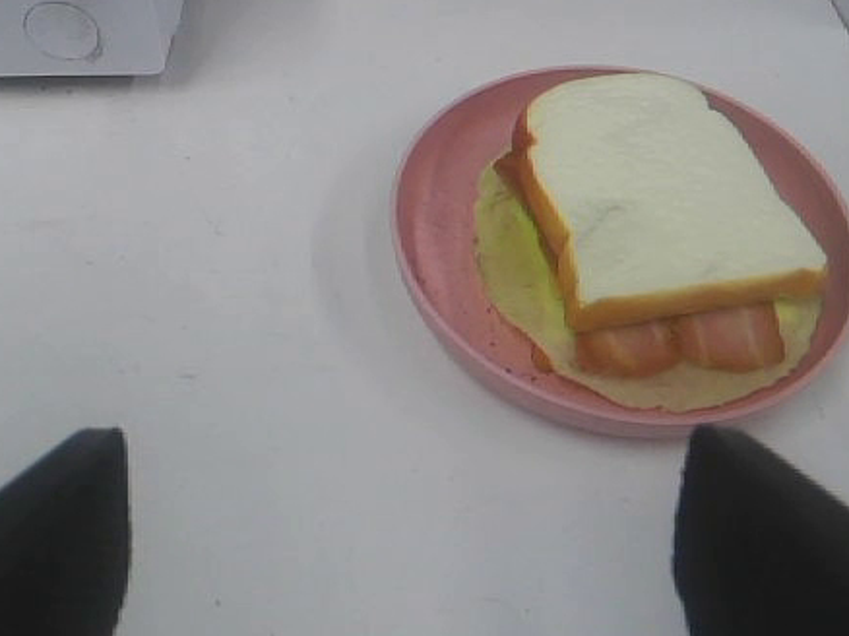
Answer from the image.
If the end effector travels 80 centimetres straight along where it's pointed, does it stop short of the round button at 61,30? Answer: no
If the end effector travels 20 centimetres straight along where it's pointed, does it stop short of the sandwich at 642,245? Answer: yes
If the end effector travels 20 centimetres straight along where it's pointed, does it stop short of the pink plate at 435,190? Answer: yes
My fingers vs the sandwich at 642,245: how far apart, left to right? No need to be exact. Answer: 10 centimetres right
